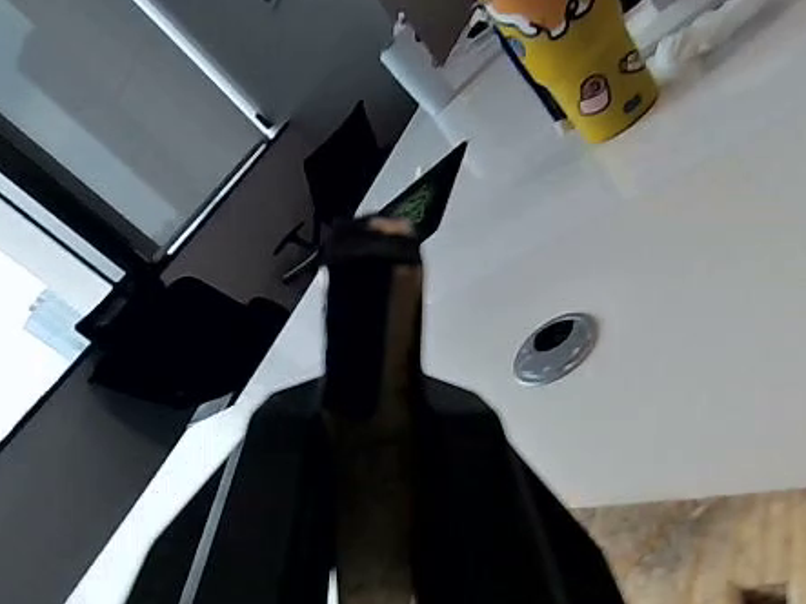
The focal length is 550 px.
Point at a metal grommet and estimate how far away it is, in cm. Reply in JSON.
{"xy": [559, 346], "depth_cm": 35.2}
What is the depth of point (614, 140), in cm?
50.1
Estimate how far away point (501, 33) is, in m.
0.493
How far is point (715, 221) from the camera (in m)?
0.328
